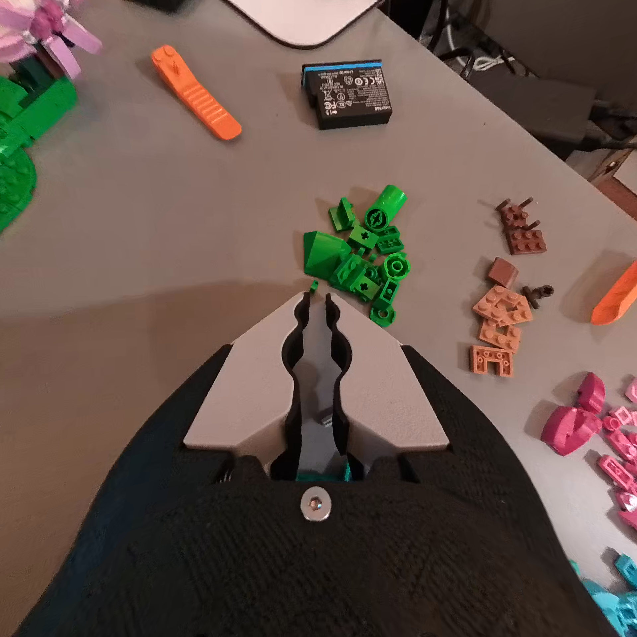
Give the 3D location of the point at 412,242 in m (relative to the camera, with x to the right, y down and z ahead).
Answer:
(0.061, -0.049, 0.173)

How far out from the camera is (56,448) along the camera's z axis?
12.8cm

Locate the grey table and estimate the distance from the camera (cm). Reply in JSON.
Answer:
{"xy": [138, 213], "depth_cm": 15.7}

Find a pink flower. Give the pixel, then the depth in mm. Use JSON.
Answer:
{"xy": [44, 34], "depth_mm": 127}

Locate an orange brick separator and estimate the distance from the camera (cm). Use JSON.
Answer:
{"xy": [196, 96], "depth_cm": 17.1}

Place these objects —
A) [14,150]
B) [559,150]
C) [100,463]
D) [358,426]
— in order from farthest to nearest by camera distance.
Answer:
[559,150] > [14,150] > [100,463] > [358,426]

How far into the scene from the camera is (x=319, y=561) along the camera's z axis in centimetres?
4.3

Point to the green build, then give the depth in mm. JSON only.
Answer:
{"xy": [20, 120], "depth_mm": 149}

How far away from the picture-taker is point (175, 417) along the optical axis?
0.071 metres

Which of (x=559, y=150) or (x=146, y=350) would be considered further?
(x=559, y=150)

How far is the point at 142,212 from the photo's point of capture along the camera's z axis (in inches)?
6.22

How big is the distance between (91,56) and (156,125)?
0.067 m

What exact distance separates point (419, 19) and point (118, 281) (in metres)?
0.345

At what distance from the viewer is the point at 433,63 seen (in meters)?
0.207

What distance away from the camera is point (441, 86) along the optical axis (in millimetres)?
203

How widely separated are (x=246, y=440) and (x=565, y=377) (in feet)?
0.646

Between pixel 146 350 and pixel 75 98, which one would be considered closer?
pixel 146 350

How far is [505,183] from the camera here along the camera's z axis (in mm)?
191

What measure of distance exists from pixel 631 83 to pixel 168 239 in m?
0.377

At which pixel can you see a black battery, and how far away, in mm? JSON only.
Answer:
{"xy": [346, 96], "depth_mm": 177}

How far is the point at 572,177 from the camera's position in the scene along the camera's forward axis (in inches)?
7.80

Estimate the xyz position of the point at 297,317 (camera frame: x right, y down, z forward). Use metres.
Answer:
(-0.009, -0.001, 0.117)
